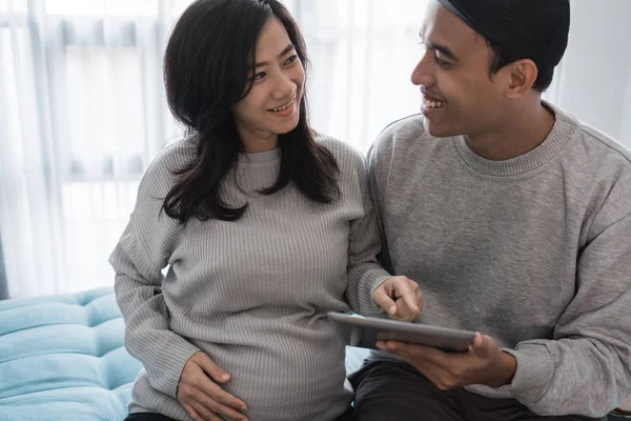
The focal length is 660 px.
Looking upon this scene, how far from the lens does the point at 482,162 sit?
131cm

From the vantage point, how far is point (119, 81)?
2504 millimetres

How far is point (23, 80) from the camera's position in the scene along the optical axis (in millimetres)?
2436

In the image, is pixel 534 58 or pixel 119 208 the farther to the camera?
pixel 119 208

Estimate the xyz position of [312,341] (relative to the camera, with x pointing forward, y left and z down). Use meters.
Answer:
(1.26, 0.01, 0.25)

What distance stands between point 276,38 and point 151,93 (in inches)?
55.0

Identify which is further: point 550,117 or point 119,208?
point 119,208

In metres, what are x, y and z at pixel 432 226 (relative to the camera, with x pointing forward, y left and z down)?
(1.38, -0.25, 0.03)

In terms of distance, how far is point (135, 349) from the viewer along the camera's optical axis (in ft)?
4.26

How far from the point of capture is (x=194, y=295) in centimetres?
128

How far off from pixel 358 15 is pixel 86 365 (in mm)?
1668

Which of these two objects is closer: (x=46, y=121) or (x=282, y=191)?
(x=282, y=191)

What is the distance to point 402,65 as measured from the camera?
271 centimetres

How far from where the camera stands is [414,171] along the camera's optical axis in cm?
140

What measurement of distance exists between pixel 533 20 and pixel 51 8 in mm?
1860

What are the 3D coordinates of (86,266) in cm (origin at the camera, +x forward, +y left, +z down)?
(271, 94, 23)

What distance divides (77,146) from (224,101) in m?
1.51

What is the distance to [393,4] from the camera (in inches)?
103

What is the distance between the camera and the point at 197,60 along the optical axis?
123cm

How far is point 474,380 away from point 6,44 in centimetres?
209

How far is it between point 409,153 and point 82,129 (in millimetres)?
1593
